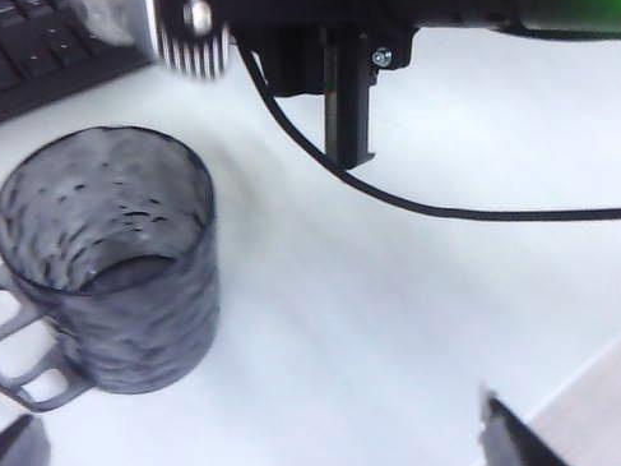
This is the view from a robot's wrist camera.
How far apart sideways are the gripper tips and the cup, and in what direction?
Left by 9.9 centimetres.
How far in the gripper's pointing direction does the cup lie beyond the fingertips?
17.8 centimetres.
